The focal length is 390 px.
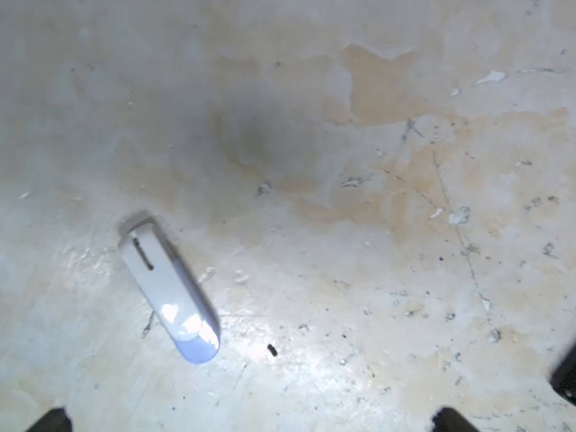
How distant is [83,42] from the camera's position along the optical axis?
14.1 cm

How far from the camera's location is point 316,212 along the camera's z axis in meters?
0.17

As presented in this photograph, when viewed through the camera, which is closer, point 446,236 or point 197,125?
point 197,125

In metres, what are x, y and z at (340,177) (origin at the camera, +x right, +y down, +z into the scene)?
(0.021, -0.015, 0.165)

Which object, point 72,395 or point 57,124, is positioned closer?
point 57,124

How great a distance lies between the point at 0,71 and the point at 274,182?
111 millimetres

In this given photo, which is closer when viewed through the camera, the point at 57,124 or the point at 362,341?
the point at 57,124

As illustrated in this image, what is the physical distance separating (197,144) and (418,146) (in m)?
0.09

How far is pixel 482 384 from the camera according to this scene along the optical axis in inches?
7.61

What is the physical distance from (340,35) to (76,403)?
0.18m

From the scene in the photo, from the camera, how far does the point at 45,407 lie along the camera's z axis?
0.541 feet

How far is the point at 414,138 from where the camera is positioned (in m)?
0.17

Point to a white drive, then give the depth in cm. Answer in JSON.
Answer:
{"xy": [170, 286], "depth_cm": 15.4}

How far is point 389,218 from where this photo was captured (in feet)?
0.56

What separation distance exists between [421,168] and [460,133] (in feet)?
0.07

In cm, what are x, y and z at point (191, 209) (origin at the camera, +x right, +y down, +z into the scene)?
(-4.0, -0.3, 15.8)

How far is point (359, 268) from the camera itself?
0.569 ft

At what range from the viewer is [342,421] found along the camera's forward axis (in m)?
0.19
